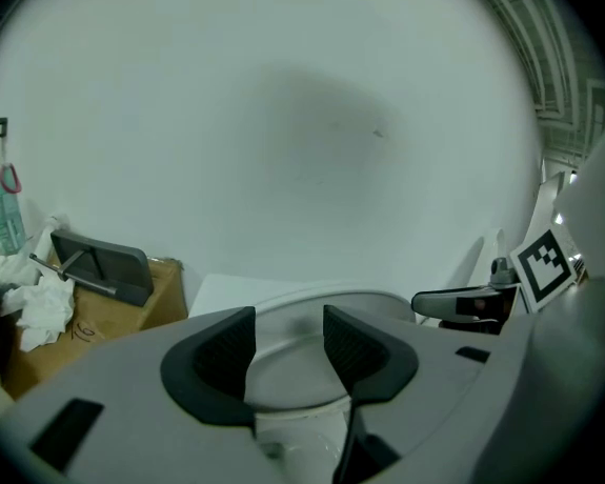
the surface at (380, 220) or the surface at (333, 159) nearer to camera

The surface at (333, 159).

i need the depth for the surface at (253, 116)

24.9 cm.

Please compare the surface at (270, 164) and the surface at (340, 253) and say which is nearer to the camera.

The surface at (270, 164).

